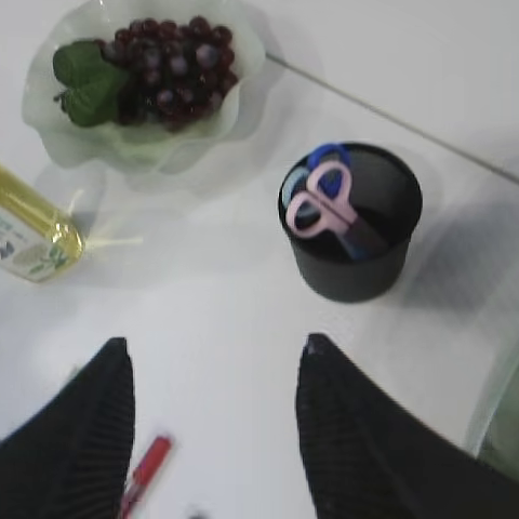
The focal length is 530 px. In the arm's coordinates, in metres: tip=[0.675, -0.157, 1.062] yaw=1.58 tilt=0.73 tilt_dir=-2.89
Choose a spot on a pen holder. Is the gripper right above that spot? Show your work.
Pen holder: pixel (356, 278)
Spot straight below the gripper: (287, 377)
Gap right in the picture ≈ 0.049 m
Gap up in the picture ≈ 0.058 m
Picture right, in the arm's axes = (cos(yaw), sin(yaw)) = (cos(1.58), sin(1.58)) = (-0.009, 1.000)
Picture up, in the arm's axes = (-sin(yaw), cos(yaw)) = (-1.000, -0.009)
Move = gap right · picture right + gap up · picture up = 0.049 · (-0.009, 1.000) + 0.058 · (-1.000, -0.009) = (-0.058, 0.048) m
New position = tip + move = (0.675, -0.157) + (-0.058, 0.048) = (0.617, -0.109) m
Distance to move = √((-0.058)² + 0.048²) = 0.075 m
Lined up (within 0.02 m)? 0.075 ≥ 0.02, so no
